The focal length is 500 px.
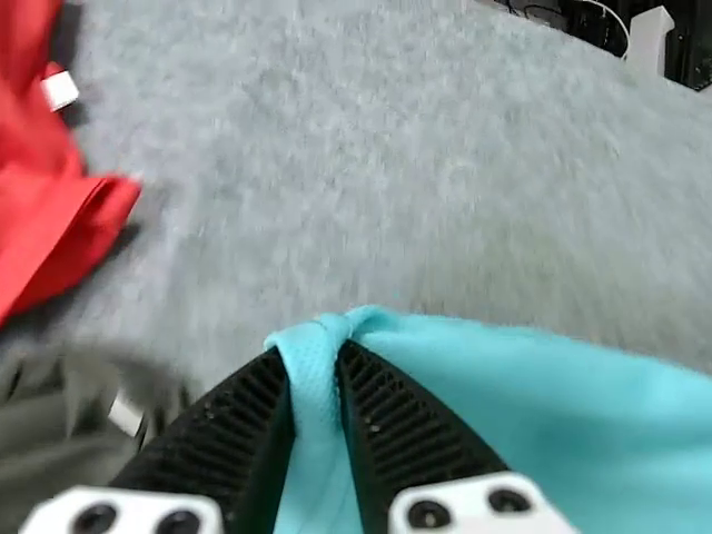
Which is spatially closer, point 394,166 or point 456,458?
point 456,458

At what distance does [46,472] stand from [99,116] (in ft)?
0.582

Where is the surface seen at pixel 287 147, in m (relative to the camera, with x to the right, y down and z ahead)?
(-0.031, -0.064, 0.283)

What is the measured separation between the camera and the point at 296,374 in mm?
119

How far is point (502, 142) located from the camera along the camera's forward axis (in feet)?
0.981

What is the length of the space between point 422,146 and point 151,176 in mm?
151

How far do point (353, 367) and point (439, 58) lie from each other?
24.7cm

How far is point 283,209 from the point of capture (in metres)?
0.275

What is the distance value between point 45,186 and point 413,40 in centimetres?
22.0

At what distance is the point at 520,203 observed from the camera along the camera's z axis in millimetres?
291

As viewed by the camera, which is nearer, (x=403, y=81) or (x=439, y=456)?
(x=439, y=456)

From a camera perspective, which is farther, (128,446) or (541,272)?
(541,272)

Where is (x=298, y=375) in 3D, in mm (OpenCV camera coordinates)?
(-10, 27, 119)

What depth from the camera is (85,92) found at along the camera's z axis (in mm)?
275

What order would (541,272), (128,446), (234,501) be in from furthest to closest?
1. (541,272)
2. (128,446)
3. (234,501)

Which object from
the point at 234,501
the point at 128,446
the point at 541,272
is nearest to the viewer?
the point at 234,501

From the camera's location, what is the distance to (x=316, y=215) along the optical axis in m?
0.276

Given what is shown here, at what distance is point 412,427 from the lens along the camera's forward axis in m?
0.095

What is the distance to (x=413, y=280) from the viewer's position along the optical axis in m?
0.274

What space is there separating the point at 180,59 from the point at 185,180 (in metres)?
0.073

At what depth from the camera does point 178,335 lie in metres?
0.252

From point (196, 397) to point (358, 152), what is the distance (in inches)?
6.15

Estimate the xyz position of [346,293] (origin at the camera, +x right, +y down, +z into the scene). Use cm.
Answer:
(0.2, 1.7, 26.8)
